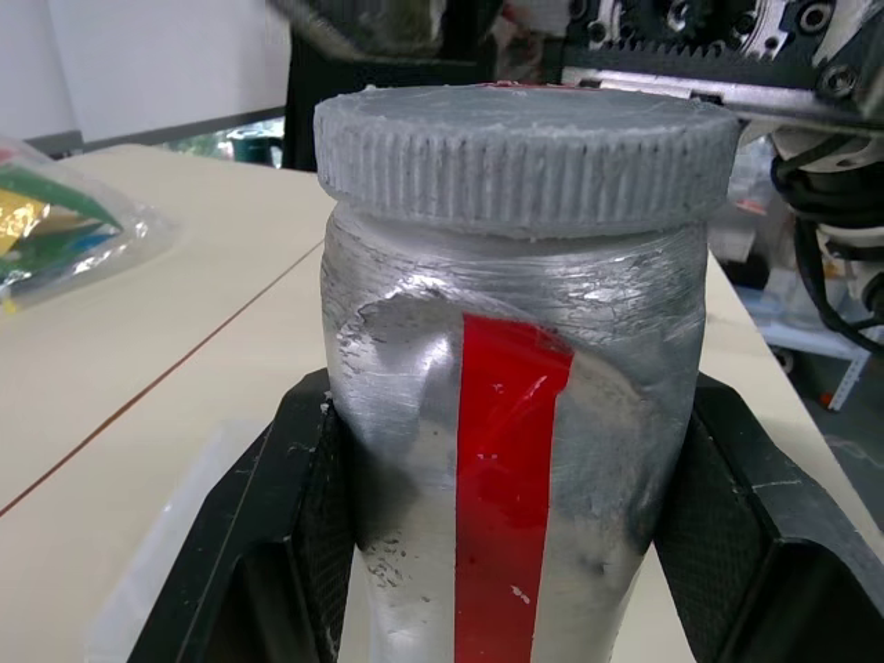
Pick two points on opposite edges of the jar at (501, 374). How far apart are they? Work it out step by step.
Actual size ≈ 4.6 cm
Edge pixels: (329, 374), (696, 374)
Size in pixels = 696 - 329 = 367 px
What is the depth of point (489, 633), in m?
0.075
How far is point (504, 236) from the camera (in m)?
0.056
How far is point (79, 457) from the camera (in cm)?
23.4
